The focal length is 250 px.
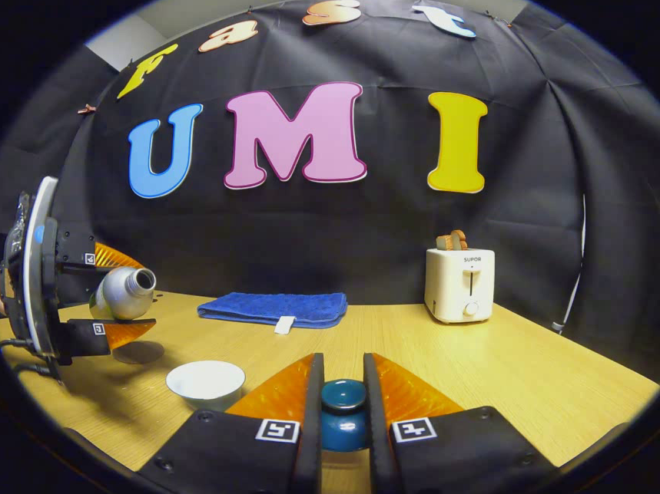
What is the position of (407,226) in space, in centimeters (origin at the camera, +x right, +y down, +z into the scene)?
(19.7, -5.9, 60.0)

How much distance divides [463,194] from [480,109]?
0.288m

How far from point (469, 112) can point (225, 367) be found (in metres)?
0.770

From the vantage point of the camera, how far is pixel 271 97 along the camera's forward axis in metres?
0.537

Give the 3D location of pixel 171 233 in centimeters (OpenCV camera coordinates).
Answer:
(-50.3, -5.1, 66.2)

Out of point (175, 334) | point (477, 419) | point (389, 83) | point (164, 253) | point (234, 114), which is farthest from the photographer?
point (164, 253)

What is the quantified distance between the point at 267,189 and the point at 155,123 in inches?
20.48

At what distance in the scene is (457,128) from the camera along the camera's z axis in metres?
0.497

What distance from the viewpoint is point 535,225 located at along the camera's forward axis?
1.583ft

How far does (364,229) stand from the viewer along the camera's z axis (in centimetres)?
61.4

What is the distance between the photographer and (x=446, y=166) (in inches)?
21.03

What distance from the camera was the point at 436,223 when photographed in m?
0.587

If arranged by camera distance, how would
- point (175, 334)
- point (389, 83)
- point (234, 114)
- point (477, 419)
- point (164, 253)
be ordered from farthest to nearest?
point (164, 253), point (234, 114), point (389, 83), point (175, 334), point (477, 419)

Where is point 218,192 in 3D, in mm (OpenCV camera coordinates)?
(-312, -172, 622)

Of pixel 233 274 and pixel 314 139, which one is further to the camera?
pixel 233 274

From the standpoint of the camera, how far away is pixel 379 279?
0.644 metres

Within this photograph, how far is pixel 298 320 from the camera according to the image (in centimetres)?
50.2

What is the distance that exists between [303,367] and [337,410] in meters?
0.042

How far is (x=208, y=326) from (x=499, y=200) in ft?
2.623

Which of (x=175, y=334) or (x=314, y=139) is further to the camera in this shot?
(x=314, y=139)

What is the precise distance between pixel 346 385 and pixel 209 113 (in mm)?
790

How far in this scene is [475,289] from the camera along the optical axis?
41.1 cm

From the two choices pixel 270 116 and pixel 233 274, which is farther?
pixel 233 274
